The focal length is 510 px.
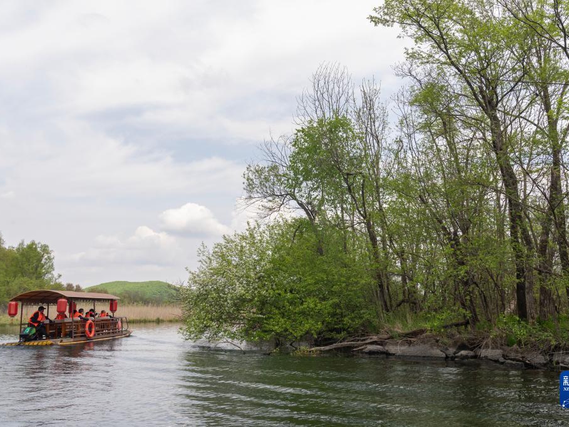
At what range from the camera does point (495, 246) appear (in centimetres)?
1917

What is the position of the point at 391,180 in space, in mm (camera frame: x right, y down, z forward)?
(4912, -1507, 23460)

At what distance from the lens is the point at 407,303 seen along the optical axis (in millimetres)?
26832

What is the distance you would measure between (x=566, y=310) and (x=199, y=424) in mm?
16241

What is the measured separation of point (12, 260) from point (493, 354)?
204ft

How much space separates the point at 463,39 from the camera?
2063 centimetres

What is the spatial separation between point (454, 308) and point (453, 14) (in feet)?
40.3

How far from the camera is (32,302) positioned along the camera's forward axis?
30.6m

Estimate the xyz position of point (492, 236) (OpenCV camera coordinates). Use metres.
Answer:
(8.13, 0.89, 19.93)

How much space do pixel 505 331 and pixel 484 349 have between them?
3.64ft

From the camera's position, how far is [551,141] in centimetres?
1747

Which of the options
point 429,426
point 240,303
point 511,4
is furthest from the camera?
point 240,303

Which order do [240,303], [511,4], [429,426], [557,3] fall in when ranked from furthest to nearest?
[240,303], [511,4], [557,3], [429,426]

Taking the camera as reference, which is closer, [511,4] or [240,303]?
[511,4]

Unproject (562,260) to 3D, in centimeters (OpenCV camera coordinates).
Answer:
(988, 168, 1805)

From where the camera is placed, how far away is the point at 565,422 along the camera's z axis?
10.9 m

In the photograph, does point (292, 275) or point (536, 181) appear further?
point (292, 275)

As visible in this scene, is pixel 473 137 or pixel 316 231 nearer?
pixel 473 137

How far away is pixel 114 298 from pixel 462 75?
25197mm

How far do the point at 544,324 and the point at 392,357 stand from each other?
21.4 ft

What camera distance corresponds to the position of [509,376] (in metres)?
16.7

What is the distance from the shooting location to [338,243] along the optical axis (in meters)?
28.4

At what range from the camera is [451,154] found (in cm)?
2290
